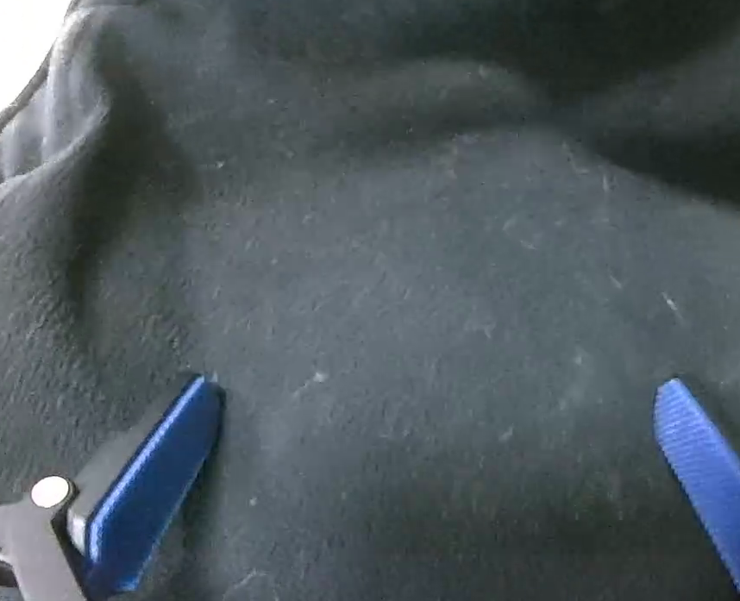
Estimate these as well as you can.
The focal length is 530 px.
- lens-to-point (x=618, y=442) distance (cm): 10.6
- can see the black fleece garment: yes
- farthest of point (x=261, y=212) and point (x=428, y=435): point (x=261, y=212)
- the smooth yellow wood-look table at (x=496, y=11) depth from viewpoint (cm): not visible
